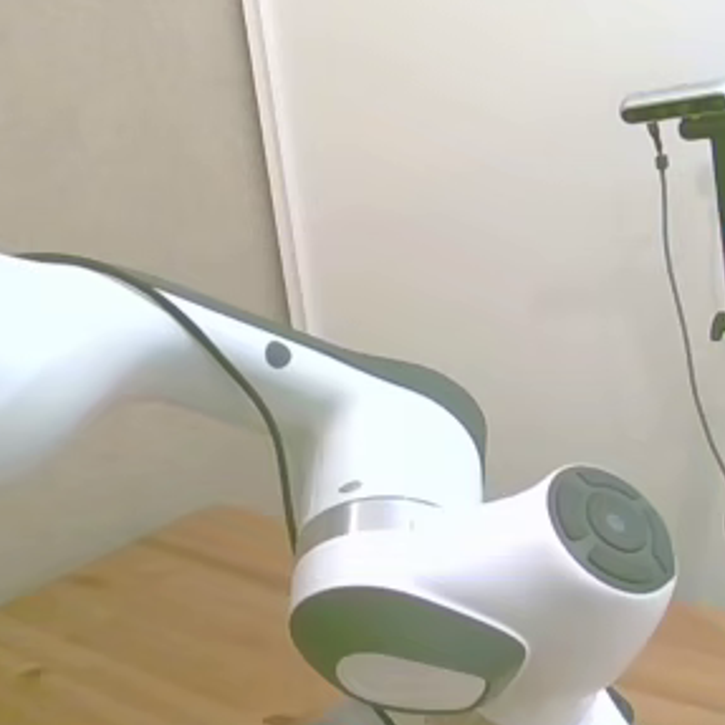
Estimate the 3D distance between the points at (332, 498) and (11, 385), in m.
0.169
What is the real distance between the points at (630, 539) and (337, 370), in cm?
16.9
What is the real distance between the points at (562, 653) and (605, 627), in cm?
2.6
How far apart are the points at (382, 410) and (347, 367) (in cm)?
3.1
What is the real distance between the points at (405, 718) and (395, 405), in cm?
22.5
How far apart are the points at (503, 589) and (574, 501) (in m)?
0.050
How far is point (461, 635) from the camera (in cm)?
44.0
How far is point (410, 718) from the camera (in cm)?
61.4
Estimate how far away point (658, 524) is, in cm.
45.6
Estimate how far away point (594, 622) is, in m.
0.441
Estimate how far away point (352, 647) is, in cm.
44.2
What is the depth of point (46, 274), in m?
0.414
